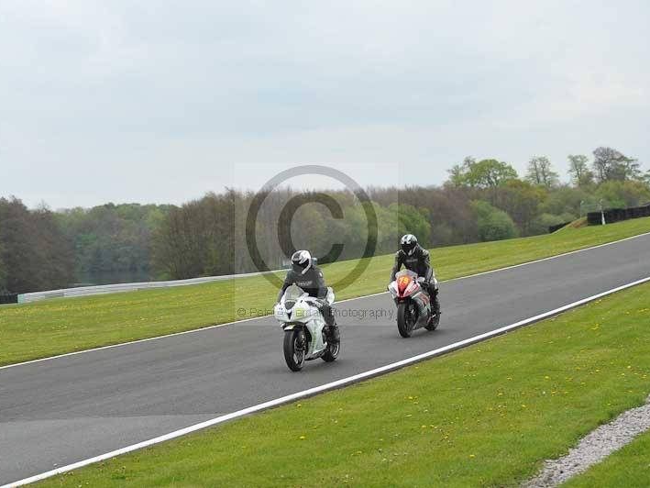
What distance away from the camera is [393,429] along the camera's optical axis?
358 inches

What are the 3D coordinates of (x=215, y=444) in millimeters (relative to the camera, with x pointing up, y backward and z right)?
(-2127, -8887, -1159)

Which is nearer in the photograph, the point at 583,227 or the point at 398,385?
the point at 398,385

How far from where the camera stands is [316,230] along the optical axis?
169ft

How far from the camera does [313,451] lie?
8319 millimetres

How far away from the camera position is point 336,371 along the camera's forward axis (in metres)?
13.7

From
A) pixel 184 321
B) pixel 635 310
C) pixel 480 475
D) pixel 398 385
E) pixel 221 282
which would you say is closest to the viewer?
pixel 480 475

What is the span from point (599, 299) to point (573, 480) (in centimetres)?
1420

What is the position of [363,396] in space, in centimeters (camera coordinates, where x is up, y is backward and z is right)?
(-204, -1120, 51)

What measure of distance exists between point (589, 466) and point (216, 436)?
4031mm

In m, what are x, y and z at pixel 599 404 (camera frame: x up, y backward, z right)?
(-1.86, -9.78, 3.19)

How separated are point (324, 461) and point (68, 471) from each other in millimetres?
2484

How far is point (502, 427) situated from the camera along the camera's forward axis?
29.2ft

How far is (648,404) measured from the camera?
9.70 metres

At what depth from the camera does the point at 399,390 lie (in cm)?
1148

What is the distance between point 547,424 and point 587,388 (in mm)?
1986

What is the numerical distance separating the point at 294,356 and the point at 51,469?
585 centimetres

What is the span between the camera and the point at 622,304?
19.0 m

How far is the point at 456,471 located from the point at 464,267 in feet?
93.9

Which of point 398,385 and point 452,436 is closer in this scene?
point 452,436

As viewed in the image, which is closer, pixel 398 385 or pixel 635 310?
pixel 398 385

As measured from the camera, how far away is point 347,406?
10.6 m

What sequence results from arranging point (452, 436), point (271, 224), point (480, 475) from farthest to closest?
point (271, 224) → point (452, 436) → point (480, 475)
